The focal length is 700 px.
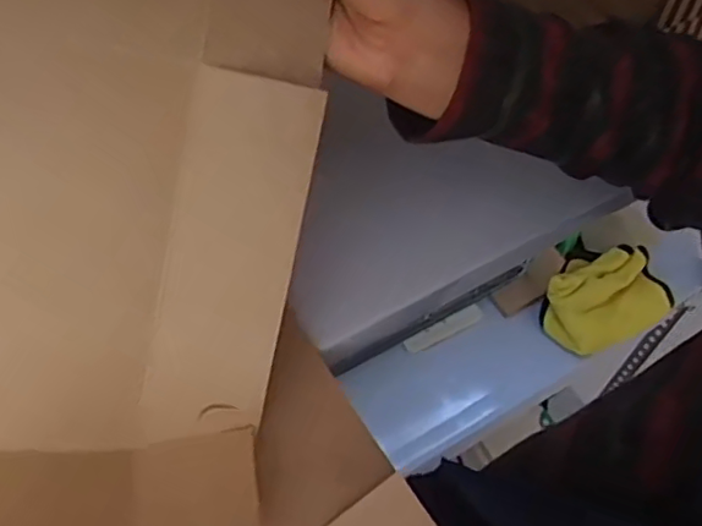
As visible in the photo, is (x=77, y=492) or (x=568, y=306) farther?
(x=568, y=306)

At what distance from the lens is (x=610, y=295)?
2.715ft

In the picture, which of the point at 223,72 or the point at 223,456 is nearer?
the point at 223,72

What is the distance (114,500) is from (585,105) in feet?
0.951

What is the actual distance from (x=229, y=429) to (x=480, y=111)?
195mm

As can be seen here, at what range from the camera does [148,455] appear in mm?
328

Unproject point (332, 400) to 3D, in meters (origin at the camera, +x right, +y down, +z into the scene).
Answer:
(-0.010, 0.073, 0.369)

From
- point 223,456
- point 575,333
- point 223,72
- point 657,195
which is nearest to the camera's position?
point 223,72

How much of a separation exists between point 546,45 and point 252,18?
0.132 metres

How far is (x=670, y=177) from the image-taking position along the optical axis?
1.305 ft

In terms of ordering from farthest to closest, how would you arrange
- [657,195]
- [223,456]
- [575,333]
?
[575,333], [657,195], [223,456]

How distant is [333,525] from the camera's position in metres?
0.335

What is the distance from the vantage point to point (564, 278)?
819 mm

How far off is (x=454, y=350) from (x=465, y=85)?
2.125 ft

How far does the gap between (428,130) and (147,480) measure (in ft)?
0.705

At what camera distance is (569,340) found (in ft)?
2.673

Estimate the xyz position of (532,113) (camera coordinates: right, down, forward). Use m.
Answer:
(0.089, -0.073, 0.342)

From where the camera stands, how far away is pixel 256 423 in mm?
341

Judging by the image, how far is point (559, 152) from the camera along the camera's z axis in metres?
0.369

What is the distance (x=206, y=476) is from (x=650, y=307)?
0.663 meters

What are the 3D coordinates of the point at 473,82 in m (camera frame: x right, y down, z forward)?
(0.056, -0.082, 0.318)

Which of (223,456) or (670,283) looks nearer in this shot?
(223,456)

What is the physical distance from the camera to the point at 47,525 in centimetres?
30.3
